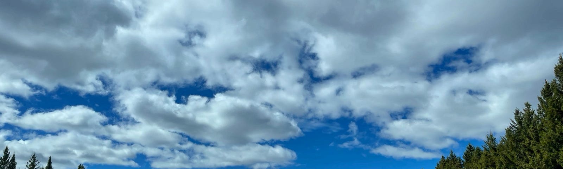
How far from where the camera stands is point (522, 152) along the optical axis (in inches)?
1955

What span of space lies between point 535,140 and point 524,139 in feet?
5.89

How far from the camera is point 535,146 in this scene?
44156 millimetres

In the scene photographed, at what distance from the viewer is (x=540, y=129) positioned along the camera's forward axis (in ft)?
150

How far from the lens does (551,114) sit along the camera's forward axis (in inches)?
1571

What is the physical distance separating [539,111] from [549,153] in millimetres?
6428

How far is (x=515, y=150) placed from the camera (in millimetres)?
52000

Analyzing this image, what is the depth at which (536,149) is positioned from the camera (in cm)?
4406

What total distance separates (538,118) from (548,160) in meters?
7.13

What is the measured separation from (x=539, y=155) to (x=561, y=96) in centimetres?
801

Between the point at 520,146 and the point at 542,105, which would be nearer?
the point at 542,105

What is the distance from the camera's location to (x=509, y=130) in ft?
178

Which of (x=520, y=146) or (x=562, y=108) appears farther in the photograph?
(x=520, y=146)

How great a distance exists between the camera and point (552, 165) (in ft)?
136

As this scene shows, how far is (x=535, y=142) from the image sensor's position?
45875 mm

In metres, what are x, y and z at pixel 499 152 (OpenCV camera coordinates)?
(35.36, 11.10, 59.09)

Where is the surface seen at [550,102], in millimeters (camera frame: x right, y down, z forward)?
(29234, 1969, 39594)

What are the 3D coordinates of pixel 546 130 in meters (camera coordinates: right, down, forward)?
(29.64, 5.14, 40.78)

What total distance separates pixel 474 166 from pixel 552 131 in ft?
138

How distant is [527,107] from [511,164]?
10.2m
